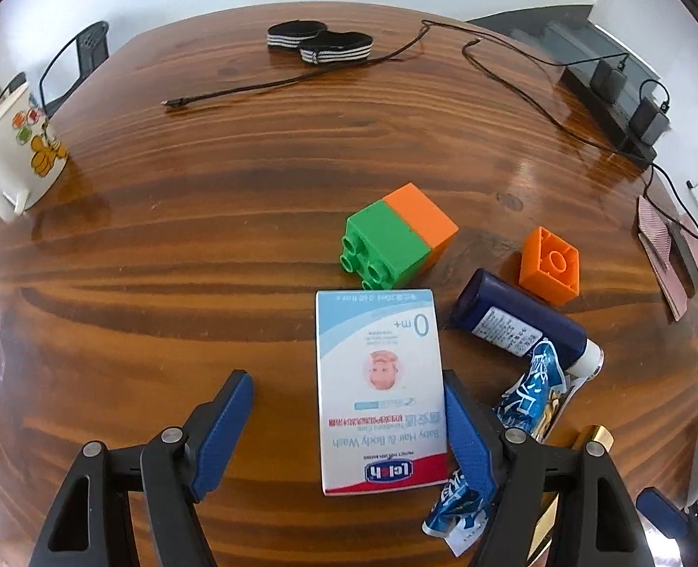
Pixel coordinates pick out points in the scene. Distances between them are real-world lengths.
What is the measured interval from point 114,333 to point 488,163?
0.852 ft

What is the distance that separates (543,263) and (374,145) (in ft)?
0.42

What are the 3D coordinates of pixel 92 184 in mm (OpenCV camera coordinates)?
(-197, -80, 161)

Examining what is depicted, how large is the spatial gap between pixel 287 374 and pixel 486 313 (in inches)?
3.48

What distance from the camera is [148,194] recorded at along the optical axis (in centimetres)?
15.7

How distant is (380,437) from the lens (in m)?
0.09

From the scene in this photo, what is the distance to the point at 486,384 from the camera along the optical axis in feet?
0.41

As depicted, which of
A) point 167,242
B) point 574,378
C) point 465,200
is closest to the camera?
point 574,378

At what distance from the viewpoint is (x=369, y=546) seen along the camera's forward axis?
0.302ft

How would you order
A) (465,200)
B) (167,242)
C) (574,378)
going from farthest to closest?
1. (465,200)
2. (167,242)
3. (574,378)

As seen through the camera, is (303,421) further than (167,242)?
No

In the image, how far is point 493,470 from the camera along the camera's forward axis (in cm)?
5.9

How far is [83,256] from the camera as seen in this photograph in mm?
136

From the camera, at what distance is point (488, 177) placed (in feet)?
0.60

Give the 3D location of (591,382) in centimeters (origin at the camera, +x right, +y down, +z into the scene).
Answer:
(14.6, 5.7, 12.9)

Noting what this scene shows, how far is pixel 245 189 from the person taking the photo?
16.1 cm

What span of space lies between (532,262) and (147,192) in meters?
0.23

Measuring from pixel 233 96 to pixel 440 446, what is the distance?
0.906ft

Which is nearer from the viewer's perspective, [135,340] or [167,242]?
[135,340]

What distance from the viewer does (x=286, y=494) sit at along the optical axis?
0.329 feet

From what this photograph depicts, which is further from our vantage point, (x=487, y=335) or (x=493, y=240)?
(x=493, y=240)

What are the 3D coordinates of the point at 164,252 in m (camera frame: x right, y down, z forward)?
(-0.100, -0.018, 0.141)

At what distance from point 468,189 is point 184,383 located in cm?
19.2
